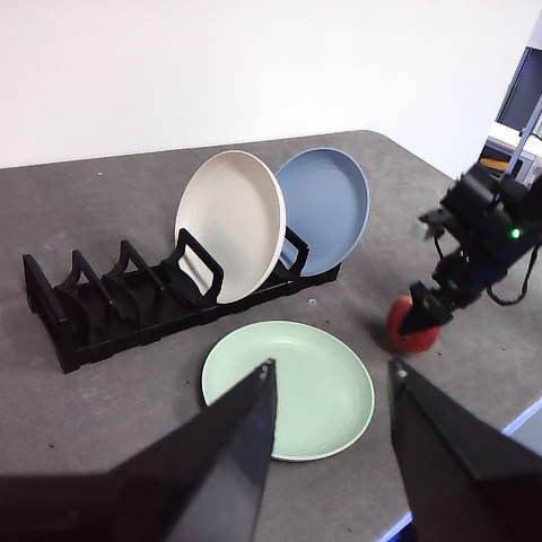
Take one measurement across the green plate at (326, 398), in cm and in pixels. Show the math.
True size ≈ 19.7 cm
Opposite edges: (228, 335), (356, 439)
Size in the image = sqrt((356 - 228)^2 + (439 - 335)^2) = 165 px
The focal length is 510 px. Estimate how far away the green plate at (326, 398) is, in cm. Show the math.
Depth = focal length * true size / size in the image = 510 * 19.7 / 165 = 60.9 cm
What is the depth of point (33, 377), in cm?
54.4
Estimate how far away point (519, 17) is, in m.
1.47
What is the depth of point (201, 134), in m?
1.04
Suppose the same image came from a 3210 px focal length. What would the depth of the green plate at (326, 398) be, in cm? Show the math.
Depth = focal length * true size / size in the image = 3210 * 19.7 / 165 = 383.3 cm
